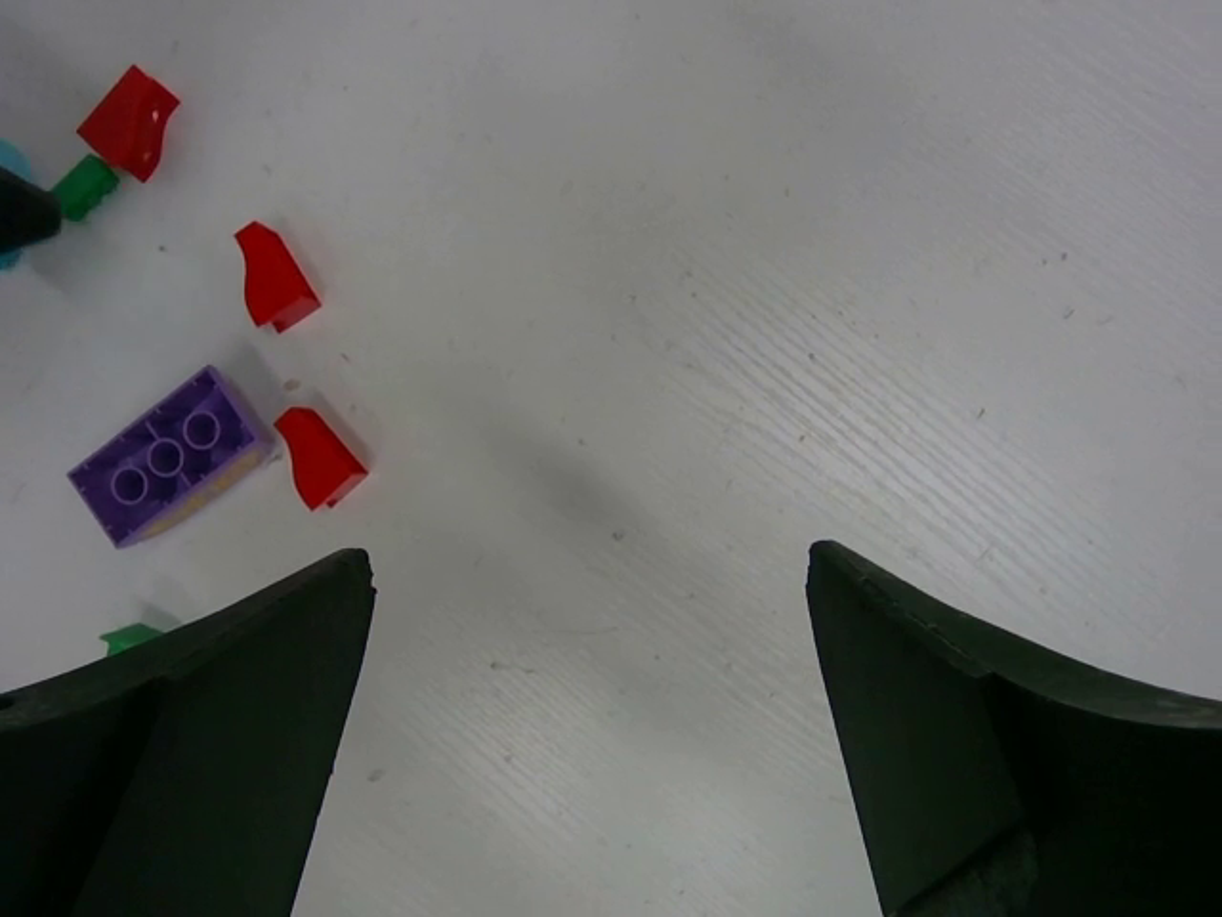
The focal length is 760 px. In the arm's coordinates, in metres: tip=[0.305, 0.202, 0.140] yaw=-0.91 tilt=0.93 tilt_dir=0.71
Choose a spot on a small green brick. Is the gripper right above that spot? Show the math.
Small green brick: pixel (90, 180)
Where the gripper would land: (622, 536)
Offset right in the image ~ -0.189 m
Offset up in the image ~ 0.129 m
Image right, in the arm's axes = (cos(yaw), sin(yaw)) = (cos(-0.91), sin(-0.91)) = (0.614, -0.790)
Image up, in the arm's axes = (-sin(yaw), cos(yaw)) = (0.790, 0.614)
Move = offset right * image right + offset up * image up = -0.189 * (0.614, -0.790) + 0.129 * (0.790, 0.614) = (-0.014, 0.229) m
Goal = tip + move = (0.305, 0.202) + (-0.014, 0.229) = (0.291, 0.431) m
Distance to move = sqrt((-0.014)**2 + 0.229**2) = 0.229 m
Lined up (within 0.02 m)? 0.229 >= 0.02, so no
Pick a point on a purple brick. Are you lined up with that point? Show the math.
Purple brick: pixel (201, 438)
Where the gripper would land: (622, 536)
Offset right in the image ~ -0.143 m
Offset up in the image ~ 0.035 m
Image right, in the arm's axes = (cos(yaw), sin(yaw)) = (cos(-0.91), sin(-0.91)) = (0.614, -0.790)
Image up, in the arm's axes = (-sin(yaw), cos(yaw)) = (0.790, 0.614)
Move = offset right * image right + offset up * image up = -0.143 * (0.614, -0.790) + 0.035 * (0.790, 0.614) = (-0.060, 0.134) m
Goal = tip + move = (0.305, 0.202) + (-0.060, 0.134) = (0.245, 0.336) m
Distance to move = sqrt((-0.060)**2 + 0.134**2) = 0.147 m
Lined up (within 0.02 m)? 0.147 >= 0.02, so no
